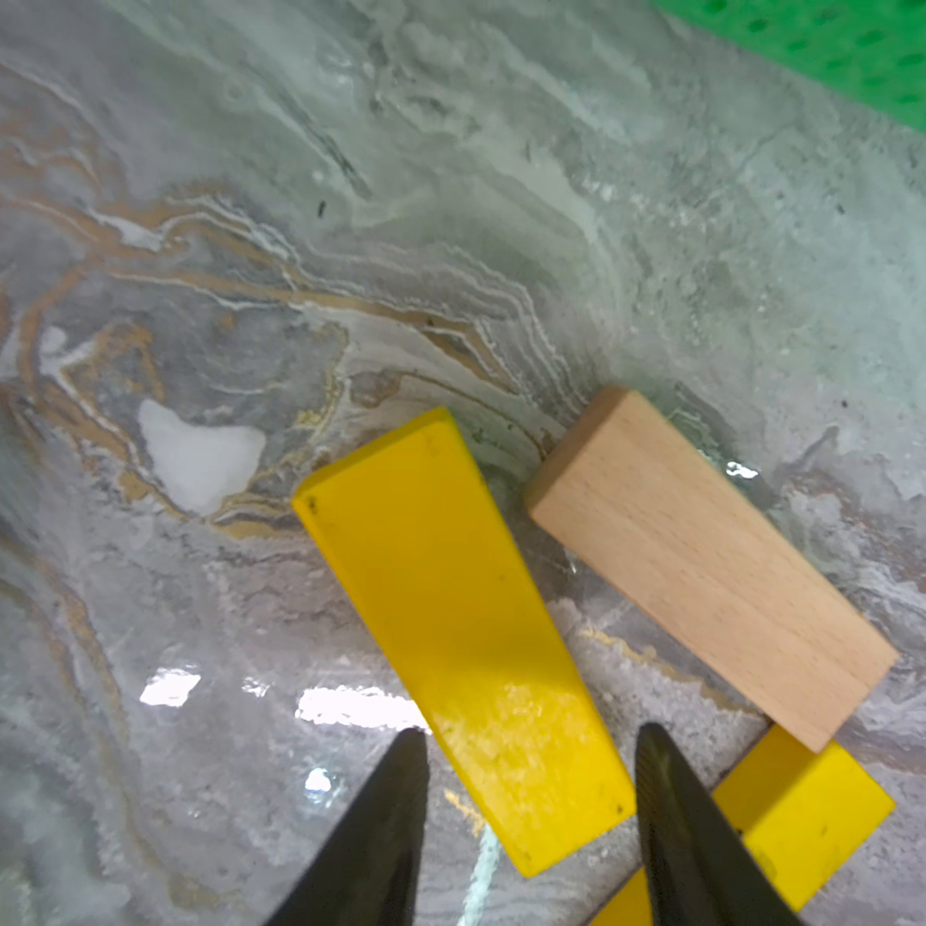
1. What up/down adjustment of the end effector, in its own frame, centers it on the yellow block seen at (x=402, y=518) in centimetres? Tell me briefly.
3.8 centimetres up relative to the gripper axis.
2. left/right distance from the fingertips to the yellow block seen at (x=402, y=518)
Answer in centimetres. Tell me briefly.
About 2.3 centimetres left.
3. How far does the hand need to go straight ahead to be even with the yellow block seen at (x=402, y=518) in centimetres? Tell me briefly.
Around 1.3 centimetres forward.
